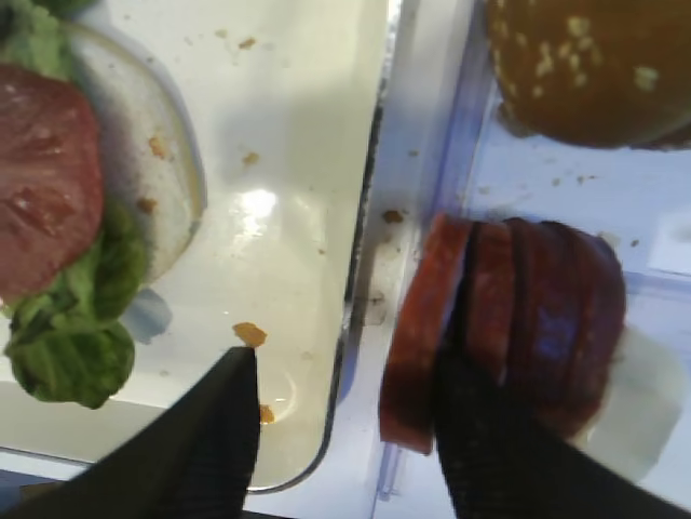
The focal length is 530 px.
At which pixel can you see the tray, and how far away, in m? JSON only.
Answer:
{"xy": [314, 162], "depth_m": 0.167}

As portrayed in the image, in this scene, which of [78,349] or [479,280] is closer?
[479,280]

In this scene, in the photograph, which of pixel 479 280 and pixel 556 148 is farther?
pixel 556 148

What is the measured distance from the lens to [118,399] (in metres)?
0.205

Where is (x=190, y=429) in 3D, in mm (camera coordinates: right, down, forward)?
(-24, 29, 81)

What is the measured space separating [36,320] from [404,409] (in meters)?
0.105

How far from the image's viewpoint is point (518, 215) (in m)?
0.172

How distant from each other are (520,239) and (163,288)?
123mm

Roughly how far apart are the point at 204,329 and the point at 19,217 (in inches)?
2.83

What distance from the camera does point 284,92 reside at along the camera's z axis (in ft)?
0.527

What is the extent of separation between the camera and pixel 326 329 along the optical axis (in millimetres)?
183

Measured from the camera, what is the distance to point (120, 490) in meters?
0.067

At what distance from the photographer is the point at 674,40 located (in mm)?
74

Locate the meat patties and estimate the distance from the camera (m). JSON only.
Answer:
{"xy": [518, 325], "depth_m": 0.122}

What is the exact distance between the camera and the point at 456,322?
0.403ft

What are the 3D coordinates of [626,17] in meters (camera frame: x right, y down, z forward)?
(0.040, -0.033, 0.077)

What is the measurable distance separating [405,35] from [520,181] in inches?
2.27

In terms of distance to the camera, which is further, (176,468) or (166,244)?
(166,244)

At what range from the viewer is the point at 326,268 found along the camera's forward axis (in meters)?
0.180
